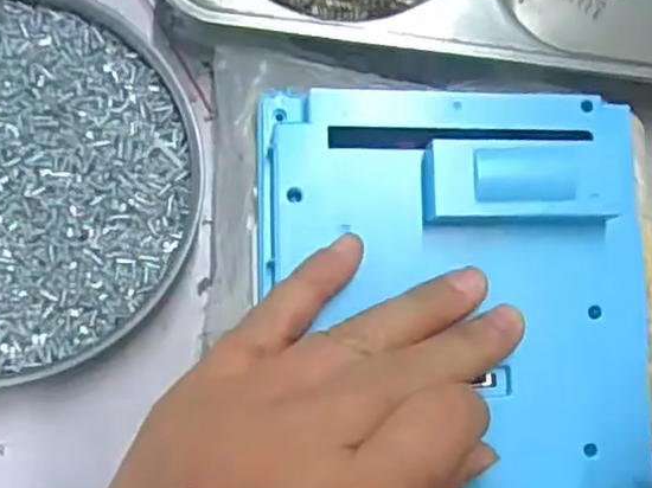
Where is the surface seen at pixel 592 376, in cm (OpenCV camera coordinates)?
(8.7, 4.3, 24.1)

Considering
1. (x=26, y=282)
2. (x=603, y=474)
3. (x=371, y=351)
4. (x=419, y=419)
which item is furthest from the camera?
(x=26, y=282)

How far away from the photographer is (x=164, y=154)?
0.288 metres

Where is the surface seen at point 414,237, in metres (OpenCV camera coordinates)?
(0.029, -0.002, 0.243)

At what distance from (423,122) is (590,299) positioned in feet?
0.262

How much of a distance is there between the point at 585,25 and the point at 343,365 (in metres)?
0.192

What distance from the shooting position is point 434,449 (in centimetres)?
18.6

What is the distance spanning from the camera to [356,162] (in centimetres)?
24.5

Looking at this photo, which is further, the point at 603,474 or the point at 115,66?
the point at 115,66

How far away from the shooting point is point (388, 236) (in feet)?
0.797

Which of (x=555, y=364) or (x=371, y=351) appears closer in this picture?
(x=371, y=351)

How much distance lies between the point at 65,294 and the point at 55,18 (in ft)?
0.320

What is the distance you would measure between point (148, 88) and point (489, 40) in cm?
12.4

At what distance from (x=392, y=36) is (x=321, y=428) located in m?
0.151

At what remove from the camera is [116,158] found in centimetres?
28.9

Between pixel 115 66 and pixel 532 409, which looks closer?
pixel 532 409

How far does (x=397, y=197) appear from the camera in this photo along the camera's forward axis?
244 mm

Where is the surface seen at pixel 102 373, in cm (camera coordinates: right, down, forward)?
(-7.8, 4.7, 28.9)

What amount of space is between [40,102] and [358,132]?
0.393ft

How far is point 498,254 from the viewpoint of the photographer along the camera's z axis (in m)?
0.245

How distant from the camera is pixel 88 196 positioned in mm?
287

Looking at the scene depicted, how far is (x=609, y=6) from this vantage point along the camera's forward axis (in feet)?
1.020

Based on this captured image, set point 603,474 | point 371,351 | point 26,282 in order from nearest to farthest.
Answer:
point 371,351 < point 603,474 < point 26,282
